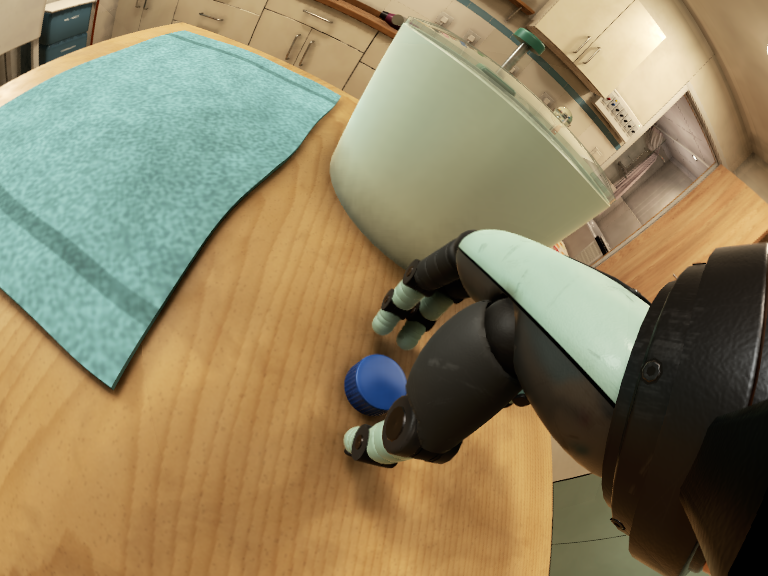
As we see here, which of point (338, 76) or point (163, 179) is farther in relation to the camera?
point (338, 76)

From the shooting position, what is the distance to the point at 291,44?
3.788 ft

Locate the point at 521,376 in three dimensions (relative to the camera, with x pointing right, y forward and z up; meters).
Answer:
(0.031, 0.063, -0.020)

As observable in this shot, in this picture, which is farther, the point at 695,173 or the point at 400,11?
the point at 695,173

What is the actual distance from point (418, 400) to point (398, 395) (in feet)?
0.293

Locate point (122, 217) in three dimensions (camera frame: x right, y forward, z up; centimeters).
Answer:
(-15.9, 14.0, 4.3)

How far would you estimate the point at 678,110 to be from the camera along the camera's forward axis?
1.708 metres

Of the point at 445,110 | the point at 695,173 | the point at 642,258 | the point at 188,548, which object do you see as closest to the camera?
the point at 188,548

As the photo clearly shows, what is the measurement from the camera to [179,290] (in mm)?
146

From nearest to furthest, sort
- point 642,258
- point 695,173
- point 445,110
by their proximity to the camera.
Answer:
point 445,110, point 642,258, point 695,173

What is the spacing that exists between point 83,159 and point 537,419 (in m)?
0.431

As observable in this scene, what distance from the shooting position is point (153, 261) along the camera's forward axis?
0.459 feet

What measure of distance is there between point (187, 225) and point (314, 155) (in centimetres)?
15.7

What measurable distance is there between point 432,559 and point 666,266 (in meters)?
2.593

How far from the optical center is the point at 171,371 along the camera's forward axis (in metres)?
0.123

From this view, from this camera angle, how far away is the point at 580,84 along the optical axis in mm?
1377

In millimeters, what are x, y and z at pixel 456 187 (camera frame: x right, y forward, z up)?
(47, 192, 65)

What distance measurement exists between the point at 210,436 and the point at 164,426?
0.075 feet

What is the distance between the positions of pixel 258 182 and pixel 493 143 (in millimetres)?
169

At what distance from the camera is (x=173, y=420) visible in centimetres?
11.2

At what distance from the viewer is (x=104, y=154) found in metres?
0.148

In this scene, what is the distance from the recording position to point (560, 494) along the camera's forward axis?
112.9 cm

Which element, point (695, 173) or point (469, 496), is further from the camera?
point (695, 173)
